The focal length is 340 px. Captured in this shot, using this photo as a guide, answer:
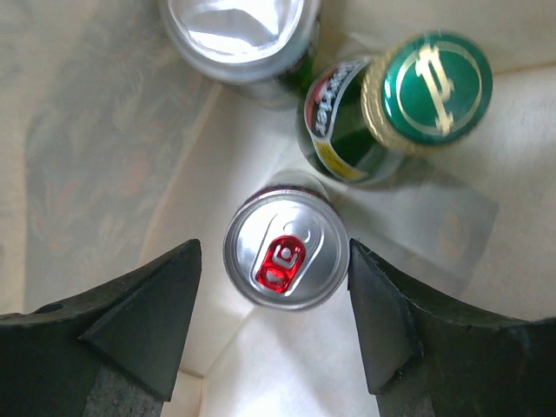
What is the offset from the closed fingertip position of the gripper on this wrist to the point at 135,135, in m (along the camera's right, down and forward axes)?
(-0.076, -0.057, 0.035)

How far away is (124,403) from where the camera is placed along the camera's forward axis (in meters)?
0.082

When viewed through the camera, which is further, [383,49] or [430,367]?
[383,49]

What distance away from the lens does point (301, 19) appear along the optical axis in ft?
0.362

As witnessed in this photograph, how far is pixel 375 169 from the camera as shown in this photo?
0.149m

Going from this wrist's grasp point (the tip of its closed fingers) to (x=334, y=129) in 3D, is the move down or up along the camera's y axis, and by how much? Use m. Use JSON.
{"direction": "up", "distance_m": 0.048}

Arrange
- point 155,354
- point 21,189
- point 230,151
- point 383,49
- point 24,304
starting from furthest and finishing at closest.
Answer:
point 230,151
point 383,49
point 24,304
point 21,189
point 155,354

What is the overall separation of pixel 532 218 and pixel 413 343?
4.8cm

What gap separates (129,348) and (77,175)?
0.107 m

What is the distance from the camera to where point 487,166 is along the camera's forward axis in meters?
0.112

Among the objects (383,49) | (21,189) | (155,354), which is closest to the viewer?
(155,354)

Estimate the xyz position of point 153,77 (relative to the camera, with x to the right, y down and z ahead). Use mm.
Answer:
(-65, -64, 169)

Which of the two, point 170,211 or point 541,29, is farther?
point 170,211

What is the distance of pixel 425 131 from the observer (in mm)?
77

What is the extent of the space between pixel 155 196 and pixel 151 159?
4.0 centimetres

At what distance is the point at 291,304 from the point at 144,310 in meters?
0.068

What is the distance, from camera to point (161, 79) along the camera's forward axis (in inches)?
6.94

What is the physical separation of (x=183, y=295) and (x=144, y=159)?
4.52 inches

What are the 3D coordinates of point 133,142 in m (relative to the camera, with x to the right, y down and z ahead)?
(-0.083, -0.035, 0.187)

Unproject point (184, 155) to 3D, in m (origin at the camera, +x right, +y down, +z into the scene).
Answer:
(-0.075, -0.039, 0.255)

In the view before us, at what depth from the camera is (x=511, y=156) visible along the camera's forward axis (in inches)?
3.96

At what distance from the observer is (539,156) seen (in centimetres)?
8.9

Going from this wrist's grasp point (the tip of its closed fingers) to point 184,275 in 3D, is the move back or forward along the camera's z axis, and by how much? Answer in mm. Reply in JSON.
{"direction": "back", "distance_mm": 25}

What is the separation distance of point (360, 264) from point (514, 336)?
7.8 cm

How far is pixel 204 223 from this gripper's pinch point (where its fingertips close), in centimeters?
13.8

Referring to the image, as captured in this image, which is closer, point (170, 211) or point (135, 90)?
point (135, 90)

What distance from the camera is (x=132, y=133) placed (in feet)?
0.594
